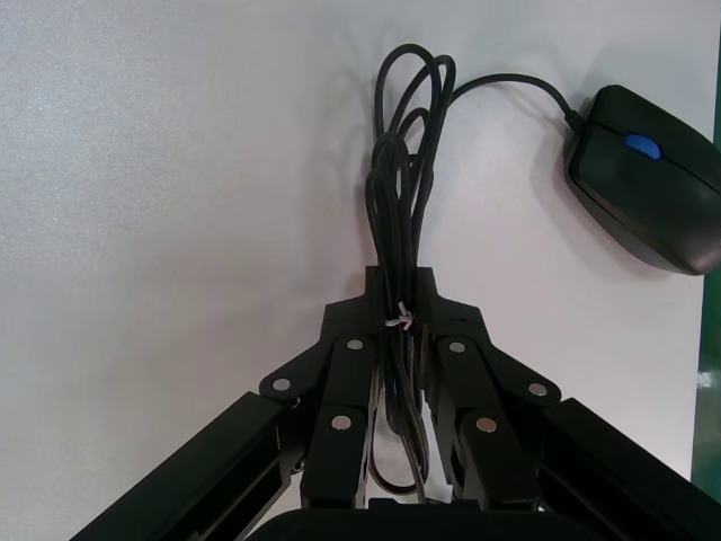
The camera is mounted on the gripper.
**Say whether point column 354, row 419 sits closer to the lens than point column 615, row 59 does.
(A) No
(B) Yes**
(B) Yes

**Ranking point column 169, row 304 and point column 650, row 70 by distance from the camera, which comes out farther?
(A) point column 650, row 70
(B) point column 169, row 304**
(A) point column 650, row 70

**Estimate the true distance between the mouse at column 657, row 180 and point column 354, row 419.
(A) 19.4cm
(B) 9.7cm
(C) 13.7cm**
(A) 19.4cm

**What's the camera's distance to the mouse at column 657, row 180?
(A) 13.0cm
(B) 21.3cm
(C) 35.0cm**
(B) 21.3cm

**Estimate the distance from the camera to point column 101, row 27.
(A) 6.1cm
(B) 14.7cm
(C) 3.9cm
(D) 9.4cm**
(B) 14.7cm

**For the log: distance between point column 148, row 453 and point column 615, row 59?
(A) 54.2cm
(B) 24.8cm**
(B) 24.8cm

